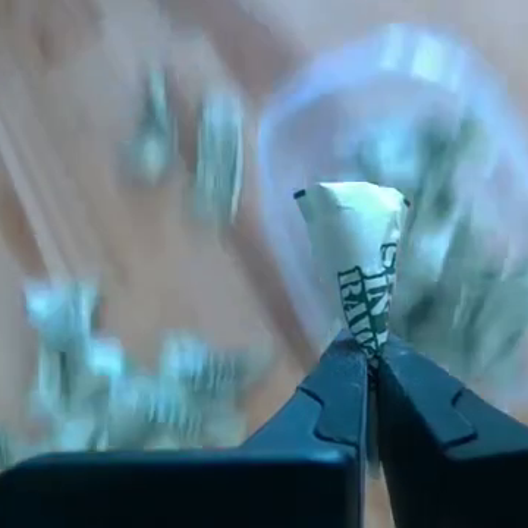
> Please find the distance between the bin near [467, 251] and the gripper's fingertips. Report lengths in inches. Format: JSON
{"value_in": 4.5}
